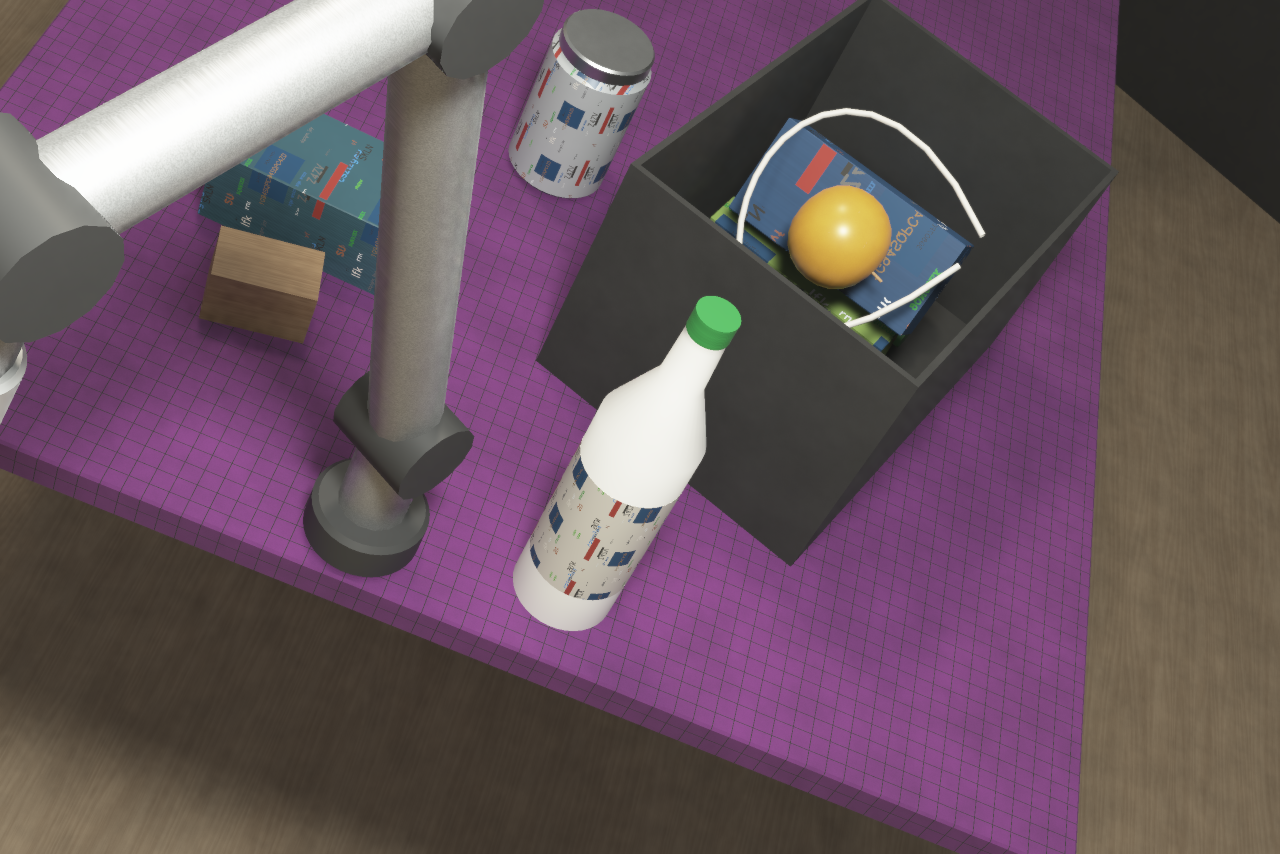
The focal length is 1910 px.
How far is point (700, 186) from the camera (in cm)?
156.6
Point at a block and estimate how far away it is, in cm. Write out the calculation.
Location: (262, 285)
Endpoints: (209, 271), (317, 298)
Span in the image = sqrt((317 - 209)^2 + (298 - 271)^2) = 111 px
Actual span ≈ 8.0 cm
Distance = focal length * actual span / span in the image = 1910 * 8.0 / 111 = 137.7 cm
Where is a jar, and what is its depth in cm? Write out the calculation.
Location: (582, 103)
Endpoints: (541, 190), (621, 16)
Span in the image = sqrt((621 - 541)^2 + (190 - 16)^2) = 192 px
Actual span ≈ 16.2 cm
Distance = focal length * actual span / span in the image = 1910 * 16.2 / 192 = 161.2 cm
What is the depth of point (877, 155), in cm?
170.4
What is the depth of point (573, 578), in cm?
132.1
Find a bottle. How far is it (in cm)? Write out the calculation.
Location: (624, 479)
Endpoints: (585, 435), (683, 487)
Span in the image = sqrt((683 - 585)^2 + (487 - 435)^2) = 111 px
Actual span ≈ 7.3 cm
Distance = focal length * actual span / span in the image = 1910 * 7.3 / 111 = 125.6 cm
